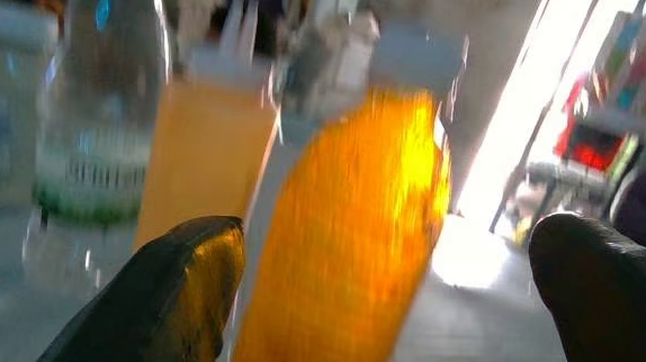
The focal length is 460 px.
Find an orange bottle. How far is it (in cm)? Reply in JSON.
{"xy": [361, 206], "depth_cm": 12.1}
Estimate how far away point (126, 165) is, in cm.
22.1
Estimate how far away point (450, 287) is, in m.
0.426
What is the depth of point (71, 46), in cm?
20.9
